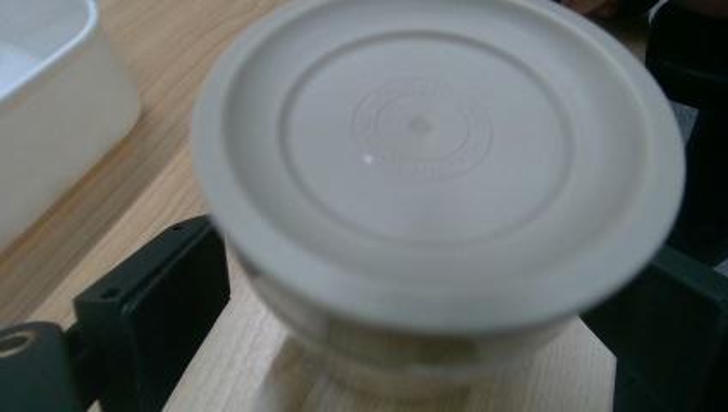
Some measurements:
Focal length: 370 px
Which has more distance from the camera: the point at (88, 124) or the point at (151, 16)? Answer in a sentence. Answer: The point at (151, 16) is more distant.
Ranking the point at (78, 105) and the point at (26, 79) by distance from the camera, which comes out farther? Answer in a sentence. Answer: The point at (78, 105) is further.
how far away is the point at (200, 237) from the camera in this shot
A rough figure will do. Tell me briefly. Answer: Roughly 8 cm.
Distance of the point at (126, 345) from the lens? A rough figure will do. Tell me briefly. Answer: Roughly 6 cm from the viewpoint.
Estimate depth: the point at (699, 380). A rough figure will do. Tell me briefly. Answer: 6 cm, roughly.
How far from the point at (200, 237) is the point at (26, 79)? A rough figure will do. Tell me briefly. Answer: Looks like 10 cm.
